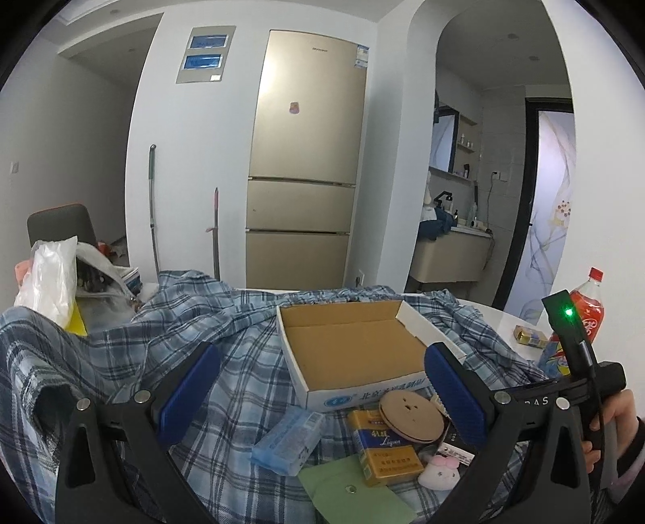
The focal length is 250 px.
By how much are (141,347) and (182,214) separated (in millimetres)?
1464

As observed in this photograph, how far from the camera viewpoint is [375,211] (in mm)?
1523

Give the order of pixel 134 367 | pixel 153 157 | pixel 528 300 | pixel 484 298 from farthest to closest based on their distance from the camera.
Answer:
pixel 484 298, pixel 528 300, pixel 153 157, pixel 134 367

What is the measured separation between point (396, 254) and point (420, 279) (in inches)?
12.42

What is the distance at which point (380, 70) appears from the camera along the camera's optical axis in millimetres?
1293

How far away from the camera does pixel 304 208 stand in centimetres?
115.5

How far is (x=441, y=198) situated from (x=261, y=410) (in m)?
2.011

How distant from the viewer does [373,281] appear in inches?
61.40

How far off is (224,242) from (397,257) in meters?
1.138

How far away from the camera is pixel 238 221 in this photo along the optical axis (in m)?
1.564

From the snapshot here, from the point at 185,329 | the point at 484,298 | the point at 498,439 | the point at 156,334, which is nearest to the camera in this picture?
the point at 498,439

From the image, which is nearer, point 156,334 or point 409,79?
point 156,334

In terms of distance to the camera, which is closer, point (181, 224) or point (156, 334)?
point (156, 334)

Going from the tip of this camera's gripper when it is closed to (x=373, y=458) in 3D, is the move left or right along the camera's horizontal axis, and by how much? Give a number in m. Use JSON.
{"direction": "right", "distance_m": 0.044}

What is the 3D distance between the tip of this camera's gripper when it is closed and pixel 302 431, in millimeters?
125

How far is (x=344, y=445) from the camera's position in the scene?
205 millimetres

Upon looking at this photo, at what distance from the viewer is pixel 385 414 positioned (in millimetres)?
213

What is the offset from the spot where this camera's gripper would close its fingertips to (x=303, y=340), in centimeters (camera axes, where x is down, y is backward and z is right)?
(7.0, -23.7, -2.9)

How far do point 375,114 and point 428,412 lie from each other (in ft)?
5.760

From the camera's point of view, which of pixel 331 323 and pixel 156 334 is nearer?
pixel 156 334

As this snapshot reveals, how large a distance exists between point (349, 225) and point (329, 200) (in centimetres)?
16.9

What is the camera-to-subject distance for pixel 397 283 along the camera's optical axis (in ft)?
5.155

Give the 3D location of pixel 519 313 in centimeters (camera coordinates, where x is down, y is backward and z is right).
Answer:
(34.7, -156.8, 164.9)

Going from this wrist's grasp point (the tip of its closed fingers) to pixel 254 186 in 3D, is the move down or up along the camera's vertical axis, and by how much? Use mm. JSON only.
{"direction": "up", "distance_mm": 427}

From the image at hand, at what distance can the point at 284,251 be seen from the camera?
1206 millimetres

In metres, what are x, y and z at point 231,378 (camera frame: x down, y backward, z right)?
(0.133, -0.276, -0.113)

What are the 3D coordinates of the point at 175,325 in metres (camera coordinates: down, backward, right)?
(0.079, -0.313, -0.216)
